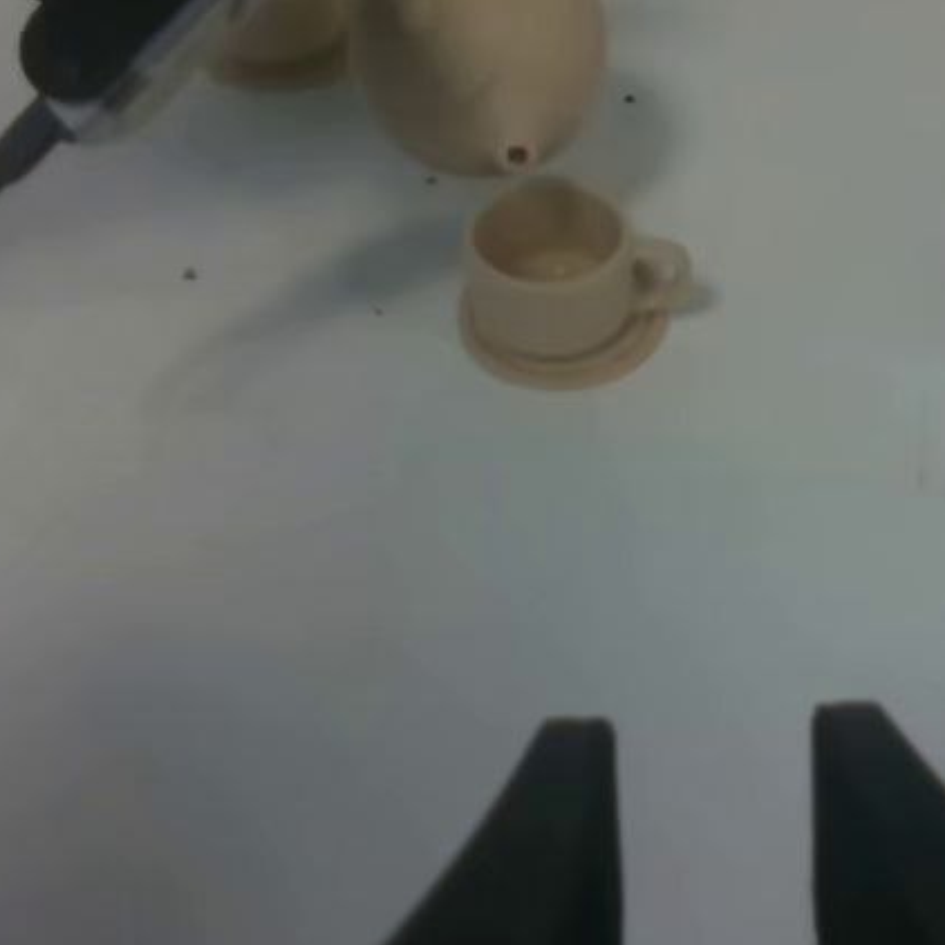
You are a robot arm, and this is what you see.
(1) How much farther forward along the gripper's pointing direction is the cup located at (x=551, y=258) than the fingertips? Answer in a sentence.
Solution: The forward distance from the fingertips along the gripper's axis to the cup located at (x=551, y=258) is 14.3 inches.
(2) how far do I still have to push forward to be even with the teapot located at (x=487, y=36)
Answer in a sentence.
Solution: The approach depth from the fingertips to the teapot located at (x=487, y=36) is about 12.7 inches.
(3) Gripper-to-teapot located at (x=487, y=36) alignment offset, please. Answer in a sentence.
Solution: In the plane normal to the approach direction, the tool must move to align with the teapot located at (x=487, y=36) by 2.0 inches left and 1.1 inches up.
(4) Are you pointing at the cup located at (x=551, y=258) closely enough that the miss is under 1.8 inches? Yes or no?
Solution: No.
